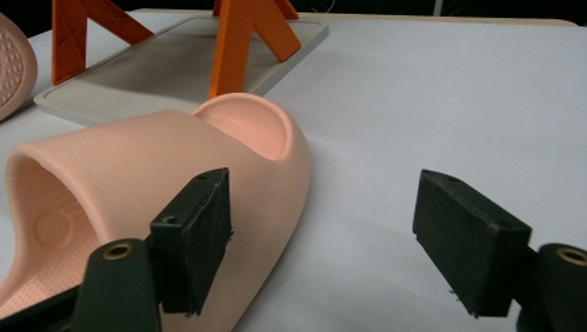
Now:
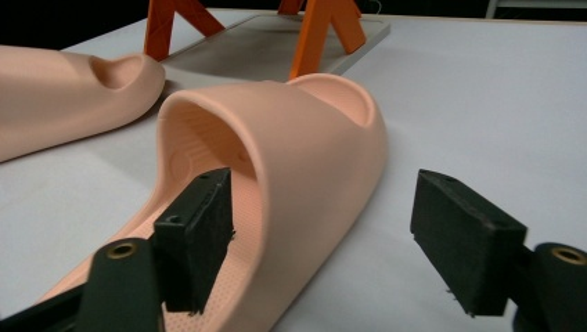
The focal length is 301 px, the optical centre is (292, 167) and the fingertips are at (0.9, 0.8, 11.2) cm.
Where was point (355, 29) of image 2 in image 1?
[285, 35]
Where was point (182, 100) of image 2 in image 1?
[25, 156]
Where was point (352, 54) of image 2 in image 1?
[285, 62]
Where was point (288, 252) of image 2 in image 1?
out of view
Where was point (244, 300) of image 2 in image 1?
out of view
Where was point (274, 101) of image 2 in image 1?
[154, 148]
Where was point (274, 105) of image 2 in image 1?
[152, 155]
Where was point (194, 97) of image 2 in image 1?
[36, 154]
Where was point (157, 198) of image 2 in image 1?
[18, 274]
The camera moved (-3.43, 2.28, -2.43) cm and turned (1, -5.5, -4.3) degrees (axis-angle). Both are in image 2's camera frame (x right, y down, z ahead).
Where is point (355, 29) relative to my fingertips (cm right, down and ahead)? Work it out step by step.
In image 1: (285, 35)
Lens distortion: small
With the camera's turn undone = (285, 35) rotated by (-1, 5.5, 4.3) degrees = (324, 42)
Shift in x = 324 − 355 = -31 px
Pixels from centre = 324 − 292 = 32 px
Depth = (focal length × move right − pixels from centre × move ahead) ÷ shift = (301 × (-3.43) − 32 × (-2.43)) ÷ (-31) = (-1032.43 − (-77.76)) ÷ (-31) = -954.67 ÷ (-31) = 30.8 cm
Right of the camera = (x − centre x) × depth ÷ focal length = (355 − 292) × 30.8 ÷ 301 = 6.4 cm
Down from the camera = (y − centre y) × depth ÷ focal length = (29 − 167) × 30.8 ÷ 301 = -14.1 cm
From the fingertips = (right, down, depth) − fingertips = (6.4, -14.1, 30.8) − (0.9, 0.8, 11.2) = (5.5, -14.9, 19.6) cm
Between the fingers? no
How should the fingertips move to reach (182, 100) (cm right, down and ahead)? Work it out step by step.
In image 1: (25, 156)
Lens distortion: small
With the camera's turn undone = (25, 156) rotated by (-1, 5.5, 4.3) degrees = (74, 144)
Shift in x = 74 − 182 = -108 px
Pixels from centre = 74 − 292 = -218 px
Depth = (focal length × move right − pixels from centre × move ahead) ÷ shift = (301 × (-3.43) − (-218) × (-2.43)) ÷ (-108) = (-1032.43 − 529.74) ÷ (-108) = -1562.17 ÷ (-108) = 14.5 cm
Right of the camera = (x − centre x) × depth ÷ focal length = (182 − 292) × 14.5 ÷ 301 = -5.3 cm
Down from the camera = (y − centre y) × depth ÷ focal length = (100 − 167) × 14.5 ÷ 301 = -3.2 cm
From the fingertips = (right, down, depth) − fingertips = (-5.3, -3.2, 14.5) − (0.9, 0.8, 11.2) = (-6.2, -4.0, 3.3) cm
Between the fingers? no
